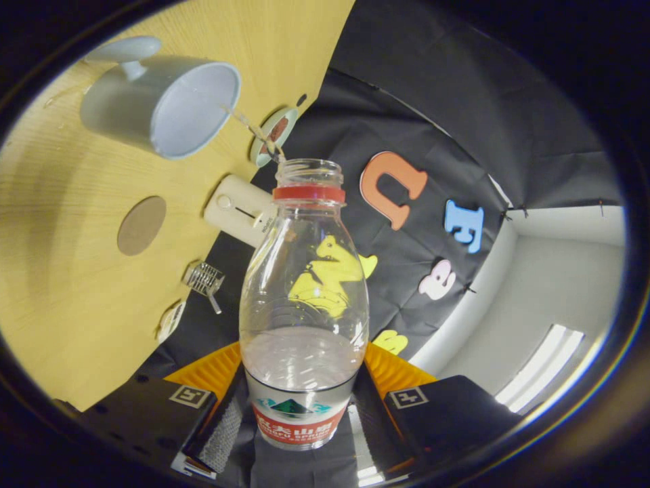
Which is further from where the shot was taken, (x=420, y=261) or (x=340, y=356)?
(x=420, y=261)

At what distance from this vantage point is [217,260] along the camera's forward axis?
2.581 ft

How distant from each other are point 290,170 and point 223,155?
0.390 metres

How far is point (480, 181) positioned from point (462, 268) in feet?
1.932

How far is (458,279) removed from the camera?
1168 mm

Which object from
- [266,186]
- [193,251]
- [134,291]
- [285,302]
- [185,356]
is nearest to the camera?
[285,302]

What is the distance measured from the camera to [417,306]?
113.3cm

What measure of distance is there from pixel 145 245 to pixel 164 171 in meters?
0.162

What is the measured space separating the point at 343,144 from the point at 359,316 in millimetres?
848

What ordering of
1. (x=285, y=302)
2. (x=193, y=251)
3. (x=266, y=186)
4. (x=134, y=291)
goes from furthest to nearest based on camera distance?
(x=266, y=186) → (x=193, y=251) → (x=134, y=291) → (x=285, y=302)

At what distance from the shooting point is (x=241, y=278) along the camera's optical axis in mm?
829

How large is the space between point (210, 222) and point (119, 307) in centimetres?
30.6

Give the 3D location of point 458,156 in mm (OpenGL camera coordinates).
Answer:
(679, 498, -880)

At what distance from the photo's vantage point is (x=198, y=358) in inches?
35.22

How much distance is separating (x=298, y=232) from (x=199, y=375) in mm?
89

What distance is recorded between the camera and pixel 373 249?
949 mm

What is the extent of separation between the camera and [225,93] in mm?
128

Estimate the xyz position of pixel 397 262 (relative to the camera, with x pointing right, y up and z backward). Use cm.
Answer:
(34.5, -9.7, -100.6)

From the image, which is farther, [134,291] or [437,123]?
[437,123]

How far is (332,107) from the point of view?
2.448ft

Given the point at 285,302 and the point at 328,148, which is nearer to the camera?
the point at 285,302

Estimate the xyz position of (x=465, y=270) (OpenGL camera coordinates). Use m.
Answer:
(0.871, -0.171, -1.163)

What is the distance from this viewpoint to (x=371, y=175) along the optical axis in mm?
848
